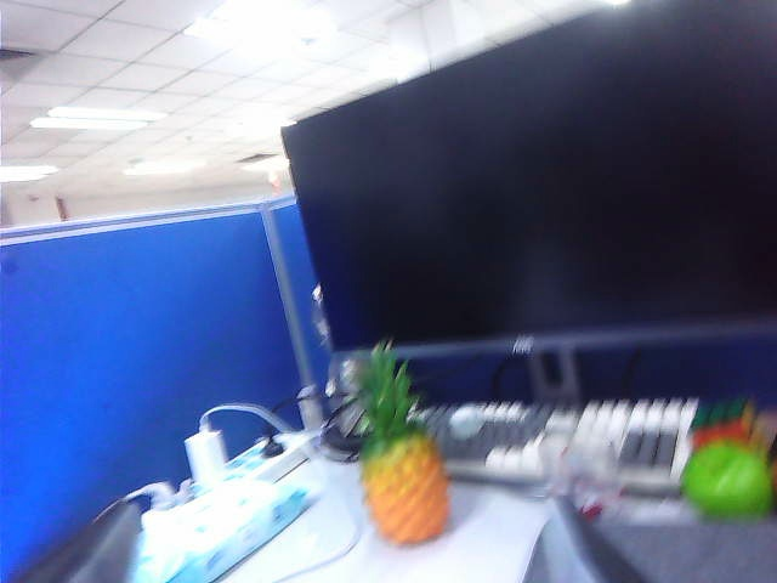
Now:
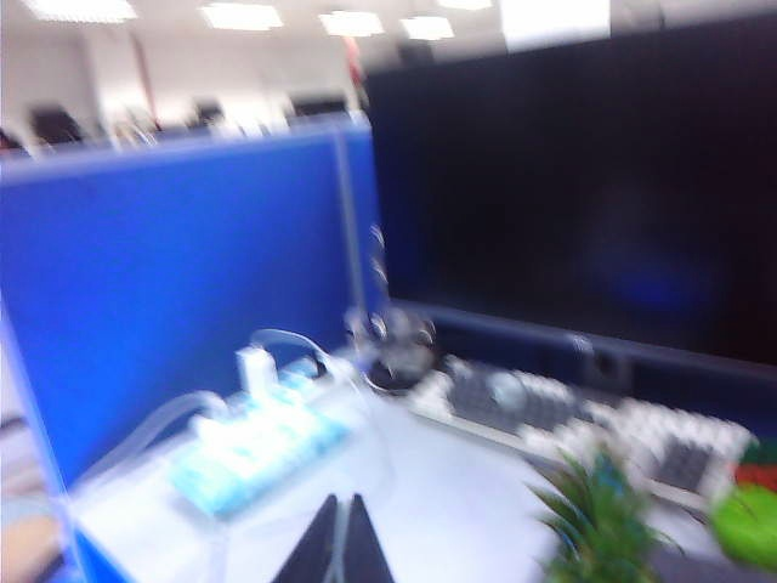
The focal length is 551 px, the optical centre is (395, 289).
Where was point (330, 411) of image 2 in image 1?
[288, 481]
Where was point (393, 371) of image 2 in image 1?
[347, 428]
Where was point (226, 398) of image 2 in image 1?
[177, 485]
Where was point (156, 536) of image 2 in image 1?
out of view
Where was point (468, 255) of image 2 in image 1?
[402, 283]
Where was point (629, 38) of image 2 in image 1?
[504, 57]
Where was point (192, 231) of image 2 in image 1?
[125, 308]
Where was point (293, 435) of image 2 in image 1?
[248, 499]
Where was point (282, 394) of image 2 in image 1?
[234, 471]
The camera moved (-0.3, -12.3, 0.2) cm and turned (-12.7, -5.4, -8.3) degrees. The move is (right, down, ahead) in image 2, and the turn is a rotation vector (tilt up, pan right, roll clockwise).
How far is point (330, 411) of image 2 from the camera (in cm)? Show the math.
Match in image 1: (288, 481)
Lens distortion: small
Corrected for the turn = (288, 481) rotated by (12.7, 5.4, 8.3) degrees = (328, 338)
Parallax in y = 338 - 411 = -73 px
Pixels from centre = 338 - 289 = 49 px
Depth = (focal length * move down - pixels from centre * move ahead) / parallax = (551 * (-12.3) - 49 * 0.2) / (-73) = (-6777.3 - 9.8) / (-73) = -6787.1 / (-73) = 93.0 cm
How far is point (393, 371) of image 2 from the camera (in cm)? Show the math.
Match in image 1: (347, 428)
Lens distortion: small
Corrected for the turn = (347, 428) rotated by (12.7, 5.4, 8.3) degrees = (390, 299)
Parallax in y = 299 - 371 = -72 px
Pixels from centre = 299 - 289 = 10 px
Depth = (focal length * move down - pixels from centre * move ahead) / parallax = (551 * (-12.3) - 10 * 0.2) / (-72) = (-6777.3 - 2) / (-72) = -6779.3 / (-72) = 94.2 cm
